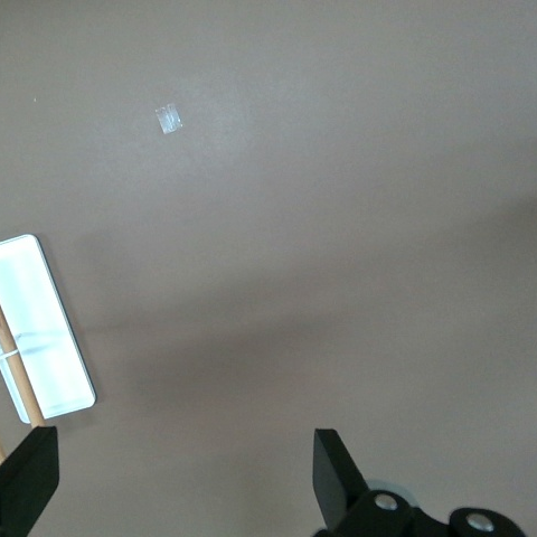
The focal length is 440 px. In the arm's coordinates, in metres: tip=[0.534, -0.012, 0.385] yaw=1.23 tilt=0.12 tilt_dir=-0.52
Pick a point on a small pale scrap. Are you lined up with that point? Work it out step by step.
Small pale scrap: at (168, 114)
Spot straight below the gripper: (213, 259)
Gap right in the picture ~ -0.049 m
Gap up in the picture ~ 0.178 m
Picture right, in the arm's axes = (cos(yaw), sin(yaw)) = (cos(1.23), sin(1.23)) = (0.334, 0.942)
Picture up, in the arm's axes = (-sin(yaw), cos(yaw)) = (-0.942, 0.334)
Move = gap right * picture right + gap up * picture up = -0.049 * (0.334, 0.942) + 0.178 * (-0.942, 0.334) = (-0.184, 0.013) m
Target = tip + move = (0.534, -0.012) + (-0.184, 0.013) = (0.350, 0.001) m
Length of the move = sqrt((-0.184)**2 + 0.013**2) = 0.184 m
Lined up (within 0.02 m)? 0.184 >= 0.02, so no
